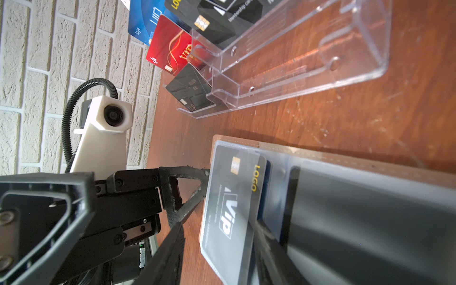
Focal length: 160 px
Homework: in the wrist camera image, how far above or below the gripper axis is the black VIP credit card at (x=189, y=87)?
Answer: Up: 5.6 cm.
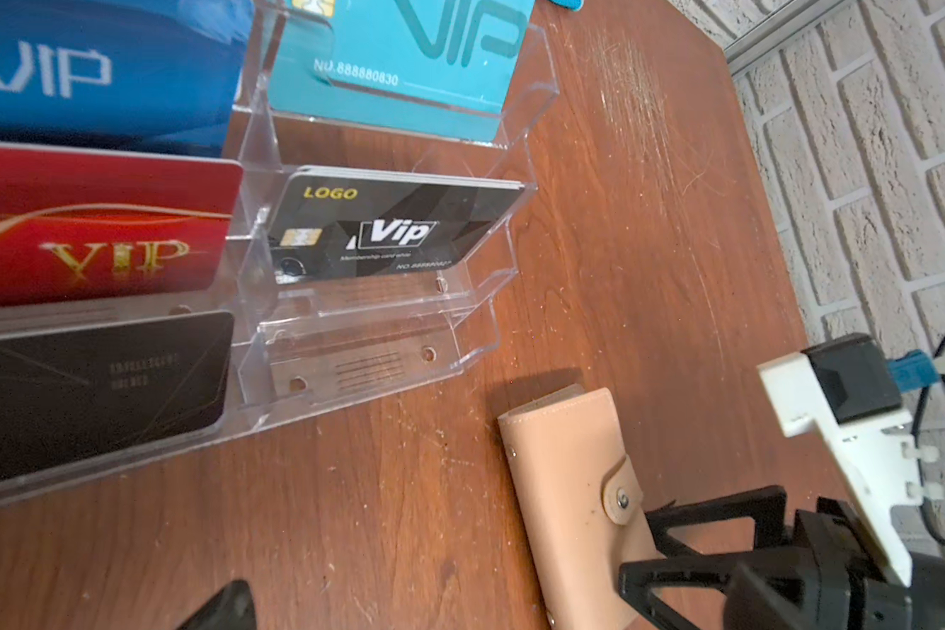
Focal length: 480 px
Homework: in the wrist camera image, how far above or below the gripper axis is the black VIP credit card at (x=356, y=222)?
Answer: Up: 4.7 cm.
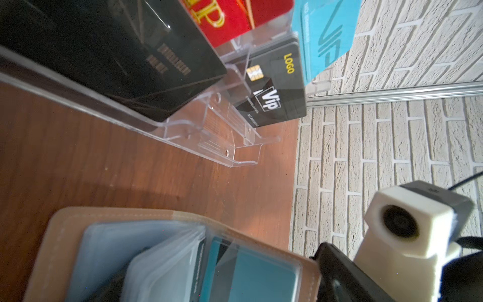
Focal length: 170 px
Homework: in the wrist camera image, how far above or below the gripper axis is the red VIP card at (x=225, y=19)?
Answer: Up: 10.6 cm.
